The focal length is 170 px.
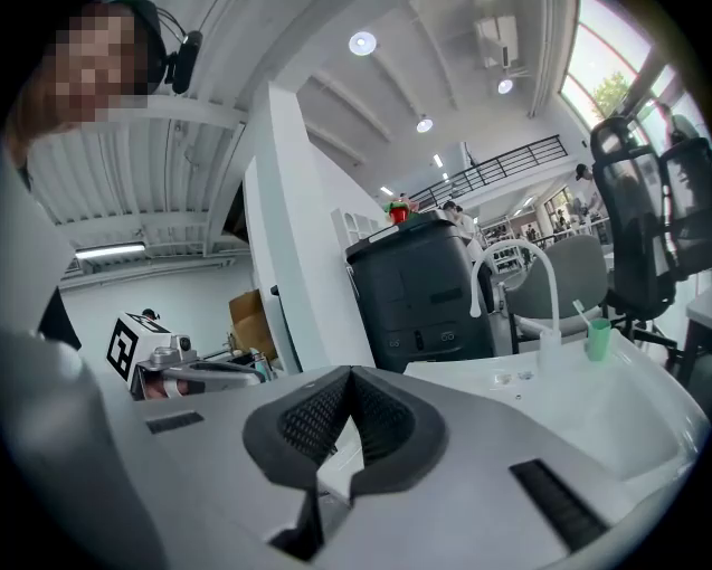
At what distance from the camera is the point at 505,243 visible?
0.316m

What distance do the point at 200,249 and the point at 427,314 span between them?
164.08 inches

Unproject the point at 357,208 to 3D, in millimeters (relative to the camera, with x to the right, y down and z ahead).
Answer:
(22, -1350, 2817)

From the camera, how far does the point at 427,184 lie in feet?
17.607

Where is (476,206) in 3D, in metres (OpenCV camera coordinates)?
(3.761, -2.437, 4.323)

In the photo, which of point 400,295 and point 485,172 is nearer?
point 400,295

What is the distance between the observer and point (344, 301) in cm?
70.5

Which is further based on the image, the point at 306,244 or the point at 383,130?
the point at 383,130

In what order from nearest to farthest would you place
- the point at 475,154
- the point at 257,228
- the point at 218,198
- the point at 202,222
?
the point at 257,228
the point at 218,198
the point at 202,222
the point at 475,154

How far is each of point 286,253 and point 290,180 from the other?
327 mm

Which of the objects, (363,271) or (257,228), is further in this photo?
(257,228)

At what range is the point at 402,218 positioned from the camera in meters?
0.636

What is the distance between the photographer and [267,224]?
0.688 metres

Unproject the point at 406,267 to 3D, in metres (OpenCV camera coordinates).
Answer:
(0.205, -0.070, 0.671)

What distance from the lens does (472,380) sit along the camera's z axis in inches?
15.43

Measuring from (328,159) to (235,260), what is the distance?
9.718 feet

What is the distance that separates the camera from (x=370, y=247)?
70.9cm

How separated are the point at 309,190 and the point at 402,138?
5671 mm

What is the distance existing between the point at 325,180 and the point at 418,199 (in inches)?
170.88

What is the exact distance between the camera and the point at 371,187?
223.13 inches

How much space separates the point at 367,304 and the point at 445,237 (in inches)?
17.85

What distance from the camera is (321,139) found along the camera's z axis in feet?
12.509

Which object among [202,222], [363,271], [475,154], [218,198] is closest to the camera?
[363,271]
